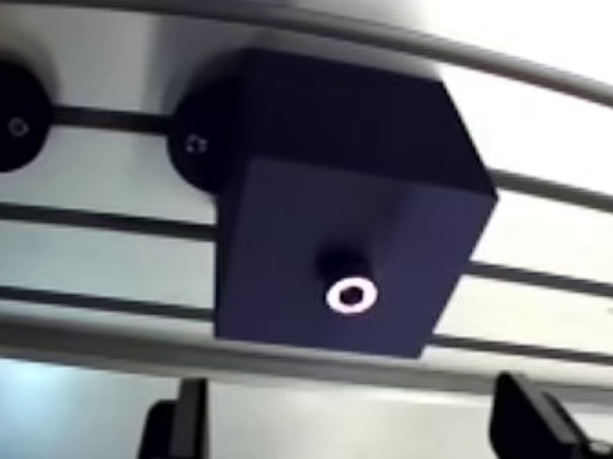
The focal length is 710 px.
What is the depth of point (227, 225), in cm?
21.1
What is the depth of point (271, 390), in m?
0.355
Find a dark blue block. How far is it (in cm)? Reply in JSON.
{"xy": [355, 198], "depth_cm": 19.4}
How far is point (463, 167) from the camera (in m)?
0.199
